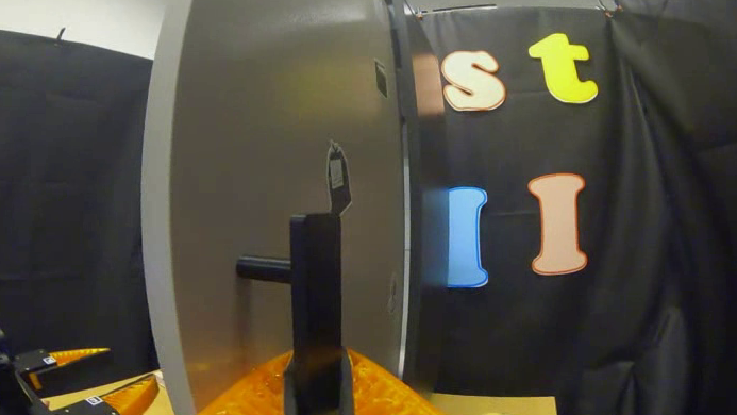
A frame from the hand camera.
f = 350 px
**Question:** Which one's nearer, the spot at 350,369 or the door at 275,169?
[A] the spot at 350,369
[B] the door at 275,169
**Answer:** A

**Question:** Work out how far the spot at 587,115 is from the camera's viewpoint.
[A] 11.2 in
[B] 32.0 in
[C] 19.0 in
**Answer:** B

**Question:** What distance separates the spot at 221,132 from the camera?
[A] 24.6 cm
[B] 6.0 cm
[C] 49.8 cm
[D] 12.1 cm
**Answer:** D

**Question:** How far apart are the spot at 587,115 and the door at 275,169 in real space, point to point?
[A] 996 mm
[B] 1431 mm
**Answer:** A

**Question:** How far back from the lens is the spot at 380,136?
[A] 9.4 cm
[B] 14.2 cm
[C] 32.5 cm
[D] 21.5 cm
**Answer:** C

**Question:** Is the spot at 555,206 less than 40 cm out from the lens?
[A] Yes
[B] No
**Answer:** B

